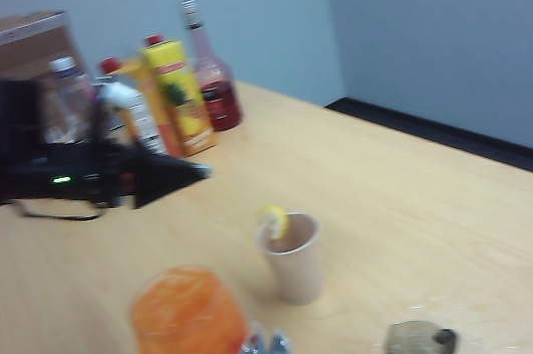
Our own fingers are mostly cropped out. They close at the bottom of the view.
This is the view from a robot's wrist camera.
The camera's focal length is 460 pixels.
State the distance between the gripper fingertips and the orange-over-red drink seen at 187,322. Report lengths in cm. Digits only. 23.2
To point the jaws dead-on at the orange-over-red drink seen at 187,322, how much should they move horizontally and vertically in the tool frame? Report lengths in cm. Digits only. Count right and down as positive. -7.6, 16.7
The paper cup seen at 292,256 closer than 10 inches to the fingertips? No.
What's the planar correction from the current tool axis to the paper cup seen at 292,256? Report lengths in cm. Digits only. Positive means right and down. -1.8, 27.2
